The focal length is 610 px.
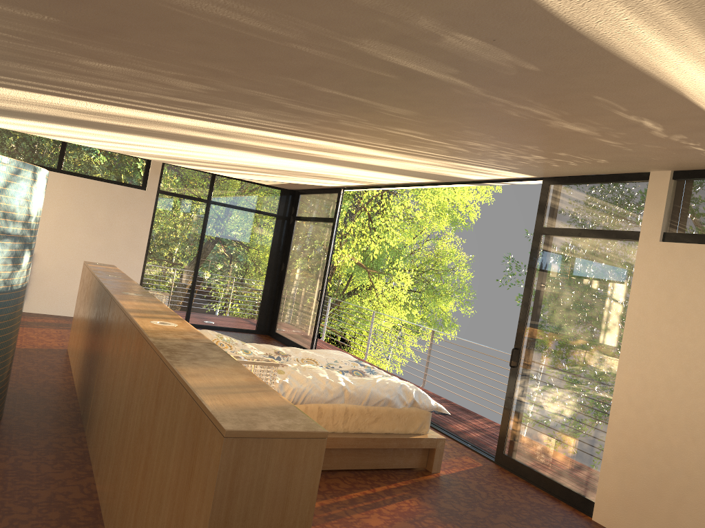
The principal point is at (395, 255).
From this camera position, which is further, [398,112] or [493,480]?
[493,480]

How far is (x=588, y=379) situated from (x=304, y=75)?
3.51 meters

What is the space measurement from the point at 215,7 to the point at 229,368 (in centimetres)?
157

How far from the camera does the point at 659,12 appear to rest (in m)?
1.13

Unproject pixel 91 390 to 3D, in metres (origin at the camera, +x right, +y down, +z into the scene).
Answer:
(-2.12, 0.95, 4.25)

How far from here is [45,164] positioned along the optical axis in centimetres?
844

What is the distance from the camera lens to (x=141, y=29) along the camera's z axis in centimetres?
139

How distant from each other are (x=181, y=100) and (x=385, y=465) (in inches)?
125

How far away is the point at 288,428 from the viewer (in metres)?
1.76

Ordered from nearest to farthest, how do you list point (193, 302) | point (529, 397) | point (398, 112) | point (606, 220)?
point (398, 112)
point (606, 220)
point (529, 397)
point (193, 302)

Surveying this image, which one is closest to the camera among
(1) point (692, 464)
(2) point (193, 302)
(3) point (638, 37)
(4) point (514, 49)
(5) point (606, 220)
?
(3) point (638, 37)

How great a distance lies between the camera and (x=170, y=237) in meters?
9.37

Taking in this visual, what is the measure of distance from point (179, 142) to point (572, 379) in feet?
10.7

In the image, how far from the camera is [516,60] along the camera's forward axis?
59.8 inches

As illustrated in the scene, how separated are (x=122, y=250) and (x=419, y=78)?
828 centimetres

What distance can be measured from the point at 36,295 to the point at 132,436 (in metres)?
6.85

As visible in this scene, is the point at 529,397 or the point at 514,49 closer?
the point at 514,49

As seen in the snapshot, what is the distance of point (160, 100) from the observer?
2284mm

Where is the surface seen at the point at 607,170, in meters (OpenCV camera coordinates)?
(1.51, -0.60, 4.32)

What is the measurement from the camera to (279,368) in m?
4.42

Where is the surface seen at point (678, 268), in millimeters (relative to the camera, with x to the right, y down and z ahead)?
(1855, 89, 3983)

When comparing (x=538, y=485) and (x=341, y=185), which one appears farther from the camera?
(x=341, y=185)

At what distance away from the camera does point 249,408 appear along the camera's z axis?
6.22 ft
